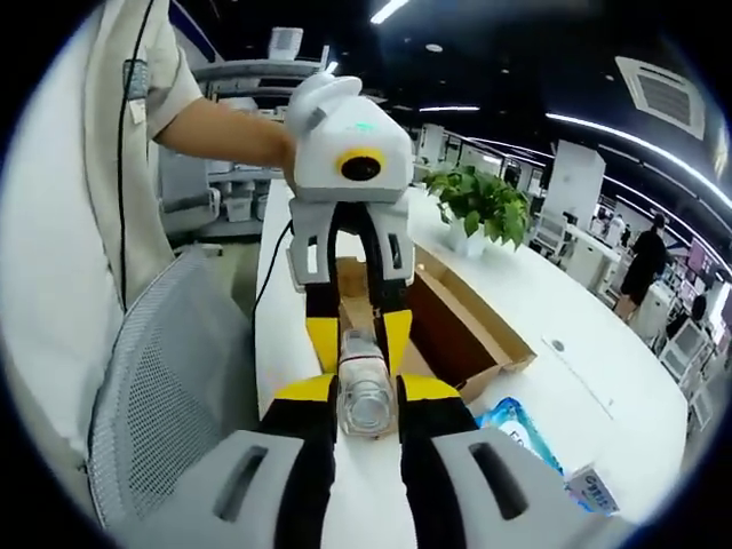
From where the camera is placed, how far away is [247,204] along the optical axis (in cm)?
232.7

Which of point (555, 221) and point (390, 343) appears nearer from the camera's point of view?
point (390, 343)

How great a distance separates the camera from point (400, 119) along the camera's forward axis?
572.2 centimetres

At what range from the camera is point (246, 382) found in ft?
0.968

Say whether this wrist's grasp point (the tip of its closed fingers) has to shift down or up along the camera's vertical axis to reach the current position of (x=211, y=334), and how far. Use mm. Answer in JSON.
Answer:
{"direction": "down", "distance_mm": 29}

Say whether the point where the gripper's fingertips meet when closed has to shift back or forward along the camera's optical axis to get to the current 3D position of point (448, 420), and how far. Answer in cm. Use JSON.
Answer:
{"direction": "back", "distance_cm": 6.3}

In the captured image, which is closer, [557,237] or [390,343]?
[390,343]

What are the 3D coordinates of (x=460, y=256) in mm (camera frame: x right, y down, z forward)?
(312, -45, 760)

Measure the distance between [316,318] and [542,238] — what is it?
140.00 inches

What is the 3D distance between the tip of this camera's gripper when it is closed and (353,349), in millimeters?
24

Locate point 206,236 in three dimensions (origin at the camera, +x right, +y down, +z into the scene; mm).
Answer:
(-1567, -335, 1964)

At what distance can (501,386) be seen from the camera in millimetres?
319

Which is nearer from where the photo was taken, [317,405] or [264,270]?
[317,405]

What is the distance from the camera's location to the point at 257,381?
0.279 m

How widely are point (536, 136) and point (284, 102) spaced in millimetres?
5677

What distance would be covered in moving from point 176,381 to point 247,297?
155.7 centimetres

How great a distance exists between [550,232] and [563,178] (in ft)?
8.712

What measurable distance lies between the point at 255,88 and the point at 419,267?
3823 millimetres

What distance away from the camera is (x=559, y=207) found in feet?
12.744

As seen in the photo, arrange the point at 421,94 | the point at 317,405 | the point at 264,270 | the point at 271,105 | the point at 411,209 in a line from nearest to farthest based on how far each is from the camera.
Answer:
1. the point at 317,405
2. the point at 264,270
3. the point at 411,209
4. the point at 271,105
5. the point at 421,94

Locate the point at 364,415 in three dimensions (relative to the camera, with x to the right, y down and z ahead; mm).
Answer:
(-1, 67, 96)

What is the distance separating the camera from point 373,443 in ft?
0.760

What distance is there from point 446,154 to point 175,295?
6809 millimetres

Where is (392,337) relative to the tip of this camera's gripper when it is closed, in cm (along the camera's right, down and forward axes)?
(0.6, -1.0, 2.9)

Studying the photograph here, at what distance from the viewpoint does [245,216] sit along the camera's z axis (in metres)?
2.364

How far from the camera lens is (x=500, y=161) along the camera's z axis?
5071 millimetres

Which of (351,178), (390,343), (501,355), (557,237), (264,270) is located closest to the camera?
(351,178)
